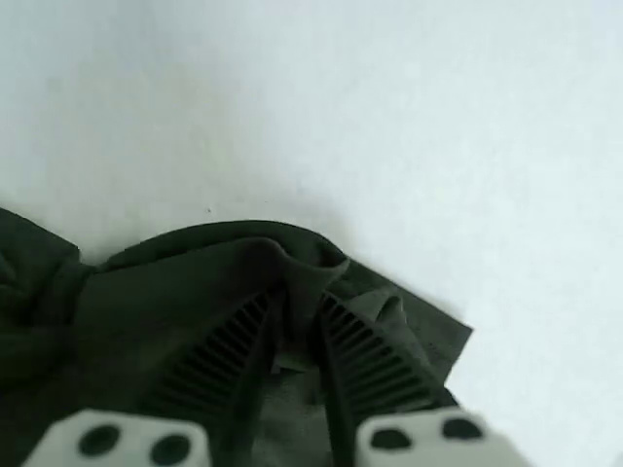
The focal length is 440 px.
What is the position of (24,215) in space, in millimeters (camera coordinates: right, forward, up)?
(-131, 193, 8)

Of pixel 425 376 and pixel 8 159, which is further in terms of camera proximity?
pixel 8 159

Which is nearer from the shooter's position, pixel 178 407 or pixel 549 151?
pixel 178 407

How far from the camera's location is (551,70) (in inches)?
8.18

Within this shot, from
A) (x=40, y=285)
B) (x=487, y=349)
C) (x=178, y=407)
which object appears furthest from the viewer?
(x=487, y=349)

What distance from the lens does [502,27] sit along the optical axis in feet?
0.666

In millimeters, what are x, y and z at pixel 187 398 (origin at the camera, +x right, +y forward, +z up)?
(-26, 85, -32)

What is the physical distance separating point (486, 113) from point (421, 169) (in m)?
0.040

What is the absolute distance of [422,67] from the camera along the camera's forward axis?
0.663 feet

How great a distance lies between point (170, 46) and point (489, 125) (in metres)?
0.149

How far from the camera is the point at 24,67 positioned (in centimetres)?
18.7

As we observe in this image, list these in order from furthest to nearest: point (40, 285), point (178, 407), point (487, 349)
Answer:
point (487, 349)
point (40, 285)
point (178, 407)

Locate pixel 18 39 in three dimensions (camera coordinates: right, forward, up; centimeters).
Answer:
(-12.9, 18.5, 8.3)

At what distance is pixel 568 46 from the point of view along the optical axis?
8.15 inches

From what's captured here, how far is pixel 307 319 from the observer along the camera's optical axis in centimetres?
13.0

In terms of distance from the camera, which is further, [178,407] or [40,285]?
[40,285]

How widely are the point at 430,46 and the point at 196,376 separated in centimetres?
17.7

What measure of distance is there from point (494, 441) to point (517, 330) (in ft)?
0.532

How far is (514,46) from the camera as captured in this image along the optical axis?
8.06 inches

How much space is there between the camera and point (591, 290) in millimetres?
221

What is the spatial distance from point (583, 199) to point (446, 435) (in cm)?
18.4

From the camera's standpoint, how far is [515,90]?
0.207m

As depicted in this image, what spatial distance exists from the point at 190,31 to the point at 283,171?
0.236 ft
